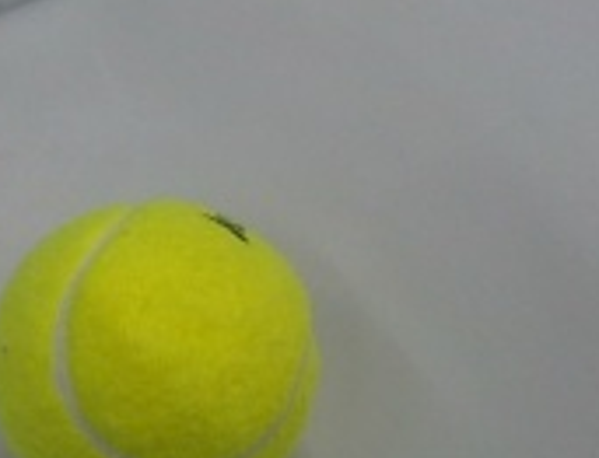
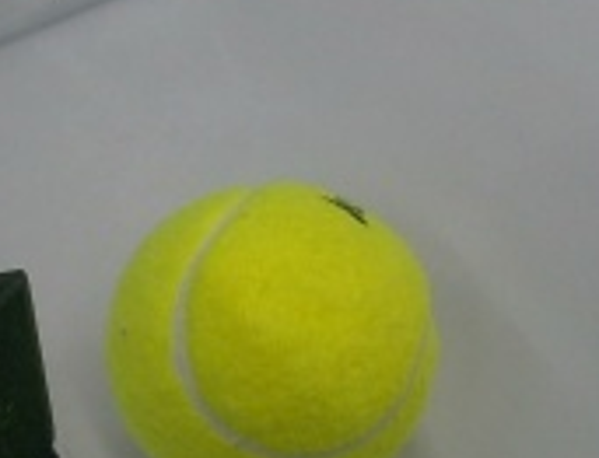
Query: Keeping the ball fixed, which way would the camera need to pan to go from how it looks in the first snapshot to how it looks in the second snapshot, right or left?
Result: left
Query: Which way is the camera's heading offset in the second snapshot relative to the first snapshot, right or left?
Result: left
